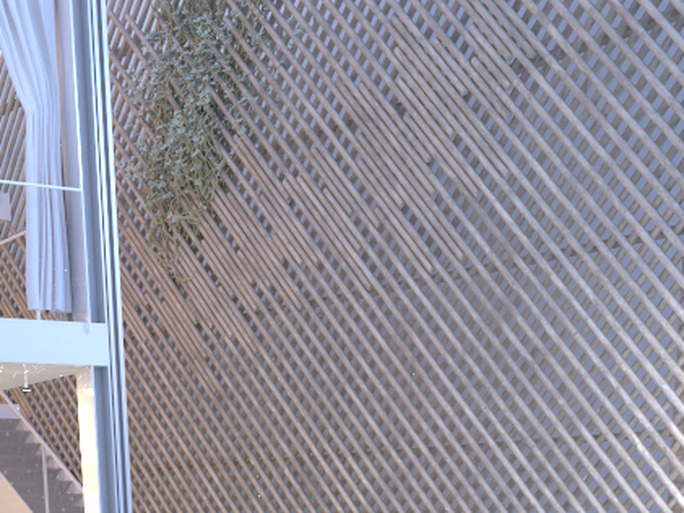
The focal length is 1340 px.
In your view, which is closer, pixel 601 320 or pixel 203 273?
pixel 601 320

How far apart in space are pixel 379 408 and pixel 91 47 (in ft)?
7.03

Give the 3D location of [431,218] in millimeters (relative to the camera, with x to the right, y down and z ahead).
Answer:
(420, -156, 7201)

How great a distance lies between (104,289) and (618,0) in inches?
92.8

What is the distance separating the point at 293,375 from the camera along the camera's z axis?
25.7 feet

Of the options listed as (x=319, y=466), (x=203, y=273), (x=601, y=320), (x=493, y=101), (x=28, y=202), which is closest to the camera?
(x=28, y=202)

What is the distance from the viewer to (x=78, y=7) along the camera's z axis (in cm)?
639

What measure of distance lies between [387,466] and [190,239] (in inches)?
84.4

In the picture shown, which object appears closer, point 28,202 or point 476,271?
point 28,202

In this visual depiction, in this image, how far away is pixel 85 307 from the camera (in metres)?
6.12

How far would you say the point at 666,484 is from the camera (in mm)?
5998

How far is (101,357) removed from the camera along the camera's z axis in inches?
240

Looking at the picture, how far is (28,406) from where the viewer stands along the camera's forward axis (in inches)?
389

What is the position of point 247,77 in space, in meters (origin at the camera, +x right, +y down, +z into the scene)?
(-0.51, -0.85, 8.32)

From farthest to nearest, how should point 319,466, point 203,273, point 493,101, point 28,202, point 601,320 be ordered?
point 319,466
point 203,273
point 601,320
point 493,101
point 28,202

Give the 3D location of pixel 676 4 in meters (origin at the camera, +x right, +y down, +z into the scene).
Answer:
(1.29, -0.86, 6.35)

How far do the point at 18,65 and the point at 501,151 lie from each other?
2130mm

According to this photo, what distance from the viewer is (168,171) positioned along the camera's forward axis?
8.68 m

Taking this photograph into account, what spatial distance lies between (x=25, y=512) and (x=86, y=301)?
3174 mm

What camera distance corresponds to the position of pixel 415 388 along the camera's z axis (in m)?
7.15

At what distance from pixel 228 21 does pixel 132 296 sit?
1589 millimetres

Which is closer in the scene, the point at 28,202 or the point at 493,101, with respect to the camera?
the point at 28,202

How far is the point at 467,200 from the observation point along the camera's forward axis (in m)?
7.06
